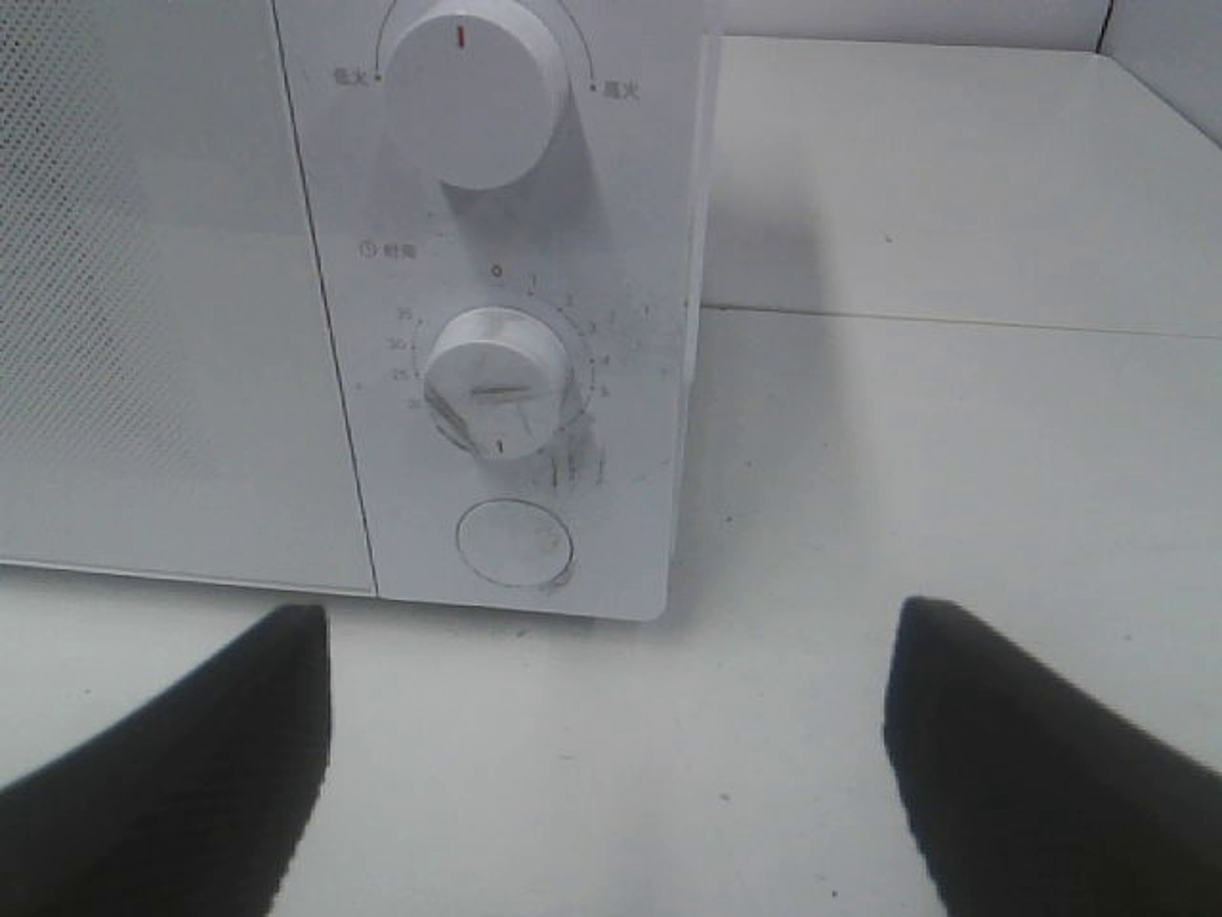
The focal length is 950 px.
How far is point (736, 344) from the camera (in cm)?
48.3
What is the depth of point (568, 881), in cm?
24.8
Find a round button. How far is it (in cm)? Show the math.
Pixel: (518, 545)
Endpoints: (456, 537), (572, 549)
Size in pixels = sqrt((572 - 456)^2 + (549 - 537)^2) = 117 px
Actual size: about 3.5 cm
Depth = focal length * actual size / size in pixels = 950 * 3.5 / 117 = 28.4 cm
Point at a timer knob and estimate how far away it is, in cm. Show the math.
Pixel: (499, 375)
Endpoints: (482, 460), (509, 309)
Size in pixels = sqrt((509 - 482)^2 + (460 - 309)^2) = 153 px
Actual size: about 4.0 cm
Depth = focal length * actual size / size in pixels = 950 * 4.0 / 153 = 24.8 cm
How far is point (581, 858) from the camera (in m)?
0.25
